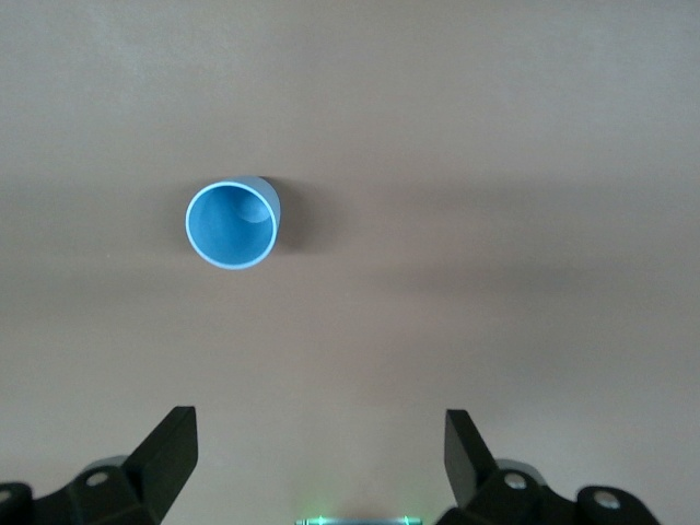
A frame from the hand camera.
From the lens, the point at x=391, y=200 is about 46.8 cm away.
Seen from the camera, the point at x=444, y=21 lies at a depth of 40.9 cm.
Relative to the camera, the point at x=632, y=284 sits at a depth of 51.2 cm.
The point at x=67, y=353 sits 52.2 cm from the camera.
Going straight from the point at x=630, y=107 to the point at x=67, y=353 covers 70.9 cm.
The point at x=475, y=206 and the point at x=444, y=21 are 18.9 cm apart.
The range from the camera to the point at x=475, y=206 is 47.3 cm.
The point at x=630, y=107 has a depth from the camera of 44.1 cm.
